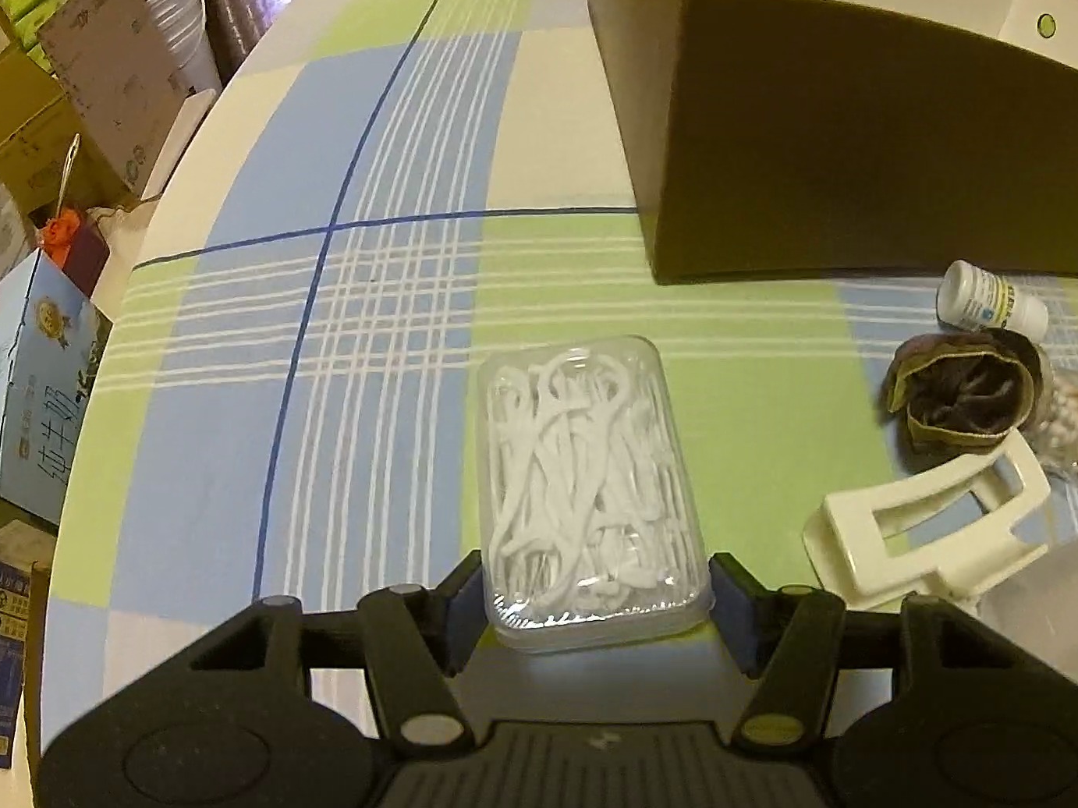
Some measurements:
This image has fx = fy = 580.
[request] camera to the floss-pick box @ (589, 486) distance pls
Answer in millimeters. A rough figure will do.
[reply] 143 millimetres
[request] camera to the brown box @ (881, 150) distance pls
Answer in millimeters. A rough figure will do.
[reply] 160 millimetres
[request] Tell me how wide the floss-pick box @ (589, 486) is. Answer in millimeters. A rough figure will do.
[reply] 53 millimetres
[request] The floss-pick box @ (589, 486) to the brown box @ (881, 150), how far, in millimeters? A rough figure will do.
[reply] 142 millimetres
